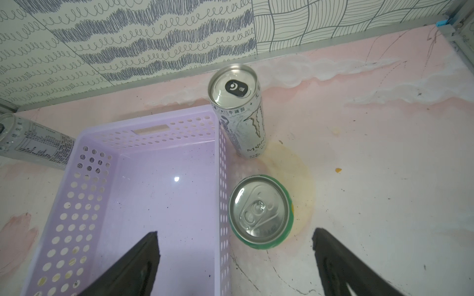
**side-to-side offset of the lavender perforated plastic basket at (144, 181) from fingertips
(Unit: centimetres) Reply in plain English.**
Best guess: 17.6 cm left.

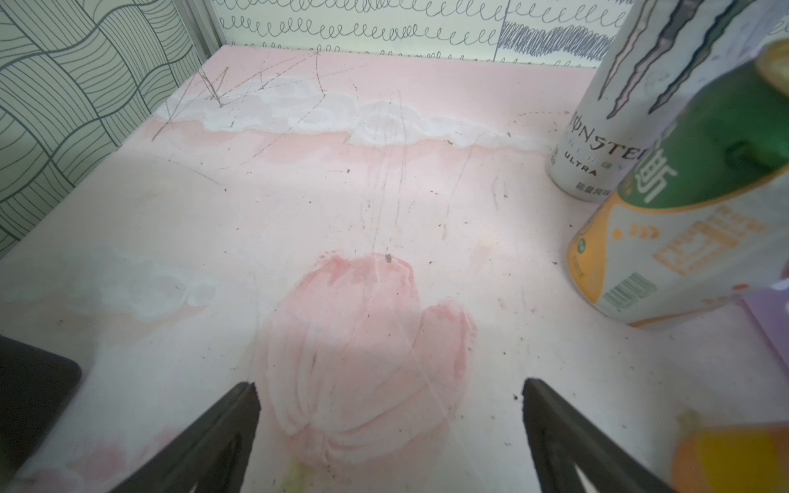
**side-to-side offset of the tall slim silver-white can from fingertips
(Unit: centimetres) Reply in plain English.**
Best guess: 13.7 cm right.

